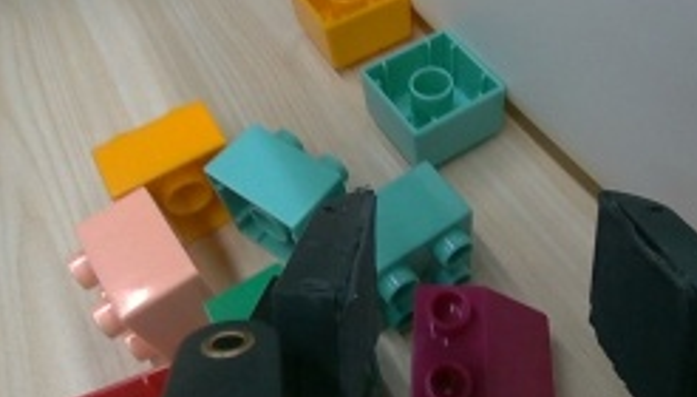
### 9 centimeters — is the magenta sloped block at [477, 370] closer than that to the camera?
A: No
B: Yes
A

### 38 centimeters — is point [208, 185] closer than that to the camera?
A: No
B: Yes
B

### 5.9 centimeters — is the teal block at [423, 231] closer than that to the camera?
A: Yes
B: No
B

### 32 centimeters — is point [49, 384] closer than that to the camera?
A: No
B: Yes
B

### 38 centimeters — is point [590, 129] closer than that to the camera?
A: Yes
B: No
A

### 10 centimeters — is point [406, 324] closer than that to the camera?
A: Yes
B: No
B

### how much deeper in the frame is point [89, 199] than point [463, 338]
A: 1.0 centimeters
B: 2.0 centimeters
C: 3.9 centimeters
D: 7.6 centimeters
D

